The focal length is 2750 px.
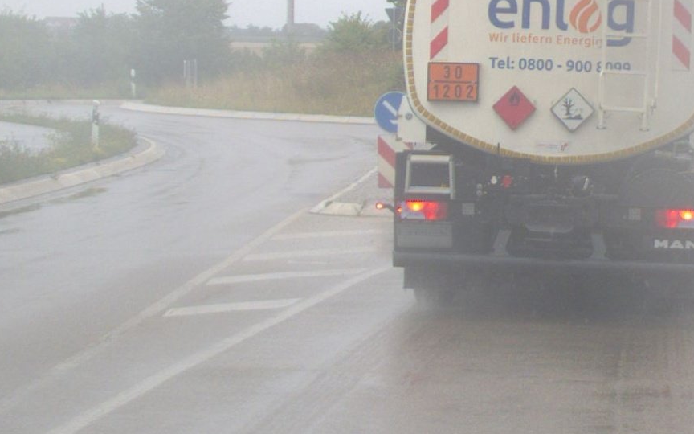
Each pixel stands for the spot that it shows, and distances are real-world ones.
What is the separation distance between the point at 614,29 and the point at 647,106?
0.62 metres

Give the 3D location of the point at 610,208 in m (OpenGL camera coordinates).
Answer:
(1.96, 0.06, -20.42)

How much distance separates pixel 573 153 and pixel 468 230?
0.97m

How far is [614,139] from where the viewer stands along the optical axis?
20.5 m

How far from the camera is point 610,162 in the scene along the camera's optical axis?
20.5 meters

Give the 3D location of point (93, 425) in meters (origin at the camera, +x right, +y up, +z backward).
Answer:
(-1.23, -1.01, -13.49)

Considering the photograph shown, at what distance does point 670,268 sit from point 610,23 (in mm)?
1873

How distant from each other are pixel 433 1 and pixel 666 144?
2042mm

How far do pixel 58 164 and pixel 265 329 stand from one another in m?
26.3

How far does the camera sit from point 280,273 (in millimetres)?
20634

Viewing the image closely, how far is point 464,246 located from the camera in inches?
810

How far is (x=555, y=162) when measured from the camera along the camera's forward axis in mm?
20510

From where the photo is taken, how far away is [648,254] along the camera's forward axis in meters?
20.5

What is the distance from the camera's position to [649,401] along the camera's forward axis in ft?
66.9

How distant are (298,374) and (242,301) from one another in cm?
76

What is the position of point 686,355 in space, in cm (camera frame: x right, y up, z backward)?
(252, -103, -2038)

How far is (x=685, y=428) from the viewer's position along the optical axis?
66.9ft

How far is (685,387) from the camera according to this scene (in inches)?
803
